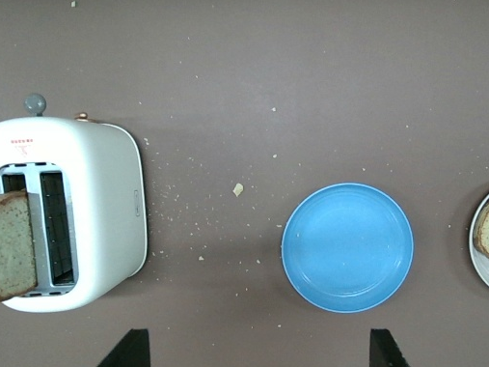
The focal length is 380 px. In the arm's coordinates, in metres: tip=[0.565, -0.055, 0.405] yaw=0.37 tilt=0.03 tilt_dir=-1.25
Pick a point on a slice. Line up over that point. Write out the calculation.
Slice: at (4, 258)
Where the gripper would land: (278, 204)
Offset right in the image ≈ -0.273 m
Offset up in the image ≈ -0.020 m
Image right, in the arm's axes = (cos(yaw), sin(yaw)) = (cos(0.37), sin(0.37)) = (0.932, 0.362)
Image up, in the arm's axes = (-sin(yaw), cos(yaw)) = (-0.362, 0.932)
Move = offset right · image right + offset up · image up = -0.273 · (0.932, 0.362) + (-0.020) · (-0.362, 0.932) = (-0.247, -0.117) m
New position = tip + move = (0.565, -0.055) + (-0.247, -0.117) = (0.318, -0.172) m
Length of the move = √((-0.247)² + (-0.117)²) = 0.273 m
Lined up already (within 0.02 m)? 0.273 ≥ 0.02, so no
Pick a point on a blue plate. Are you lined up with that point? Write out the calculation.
Blue plate: at (346, 239)
Where the gripper would land: (278, 204)
Offset right in the image ≈ 0.103 m
Offset up in the image ≈ -0.057 m
Image right, in the arm's axes = (cos(yaw), sin(yaw)) = (cos(0.37), sin(0.37)) = (0.932, 0.362)
Image up, in the arm's axes = (-sin(yaw), cos(yaw)) = (-0.362, 0.932)
Move = offset right · image right + offset up · image up = 0.103 · (0.932, 0.362) + (-0.057) · (-0.362, 0.932) = (0.117, -0.016) m
New position = tip + move = (0.565, -0.055) + (0.117, -0.016) = (0.682, -0.071) m
Length of the move = √(0.117² + (-0.016)²) = 0.118 m
Lined up (within 0.02 m)? 0.118 ≥ 0.02, so no
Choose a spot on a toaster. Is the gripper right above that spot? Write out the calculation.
Toaster: at (76, 166)
Where the gripper would land: (278, 204)
Offset right in the image ≈ -0.217 m
Offset up in the image ≈ 0.069 m
Image right, in the arm's axes = (cos(yaw), sin(yaw)) = (cos(0.37), sin(0.37)) = (0.932, 0.362)
Image up, in the arm's axes = (-sin(yaw), cos(yaw)) = (-0.362, 0.932)
Move = offset right · image right + offset up · image up = -0.217 · (0.932, 0.362) + 0.069 · (-0.362, 0.932) = (-0.227, -0.014) m
New position = tip + move = (0.565, -0.055) + (-0.227, -0.014) = (0.338, -0.069) m
Length of the move = √((-0.227)² + (-0.014)²) = 0.227 m
Lined up (within 0.02 m)? 0.227 ≥ 0.02, so no
